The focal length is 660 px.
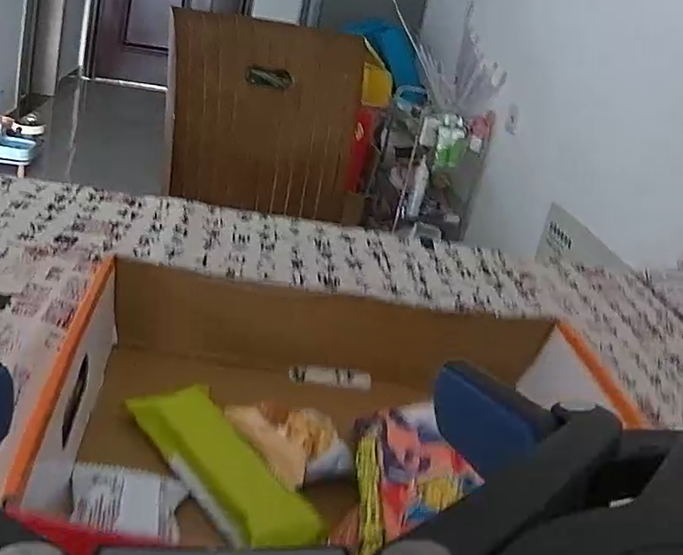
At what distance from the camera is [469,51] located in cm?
242.7

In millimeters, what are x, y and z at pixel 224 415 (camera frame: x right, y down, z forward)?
(-64, 79, 366)

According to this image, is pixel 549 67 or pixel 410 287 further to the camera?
pixel 549 67

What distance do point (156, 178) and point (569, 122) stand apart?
1.90m

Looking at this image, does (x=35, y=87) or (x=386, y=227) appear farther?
(x=35, y=87)

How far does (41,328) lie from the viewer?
433 mm

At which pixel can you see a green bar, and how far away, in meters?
(223, 461), 0.333 meters

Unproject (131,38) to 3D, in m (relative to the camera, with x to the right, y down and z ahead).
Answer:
(-1.504, -1.737, 4.421)

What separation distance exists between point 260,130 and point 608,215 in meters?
0.84

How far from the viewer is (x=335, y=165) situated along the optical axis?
131.0 centimetres

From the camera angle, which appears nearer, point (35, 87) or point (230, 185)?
point (230, 185)

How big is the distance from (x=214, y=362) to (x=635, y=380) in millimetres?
384

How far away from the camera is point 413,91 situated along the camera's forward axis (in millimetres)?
2574

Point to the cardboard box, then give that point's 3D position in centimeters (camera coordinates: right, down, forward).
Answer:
(325, 324), at (-1.1, 3.2, 45.4)

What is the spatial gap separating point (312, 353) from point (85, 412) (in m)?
0.17

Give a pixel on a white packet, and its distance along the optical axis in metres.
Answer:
(126, 501), 0.306 metres

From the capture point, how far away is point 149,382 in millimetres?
416

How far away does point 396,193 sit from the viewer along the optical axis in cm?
230.5

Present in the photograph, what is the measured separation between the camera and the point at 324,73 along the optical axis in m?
1.25

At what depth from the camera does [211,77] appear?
1.15 meters
